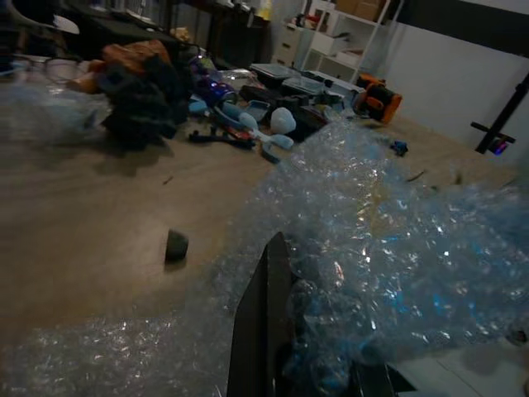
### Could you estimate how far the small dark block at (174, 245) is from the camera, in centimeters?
28.5 centimeters

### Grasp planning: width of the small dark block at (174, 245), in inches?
0.7 inches

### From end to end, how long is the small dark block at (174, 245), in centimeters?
2.5 centimeters

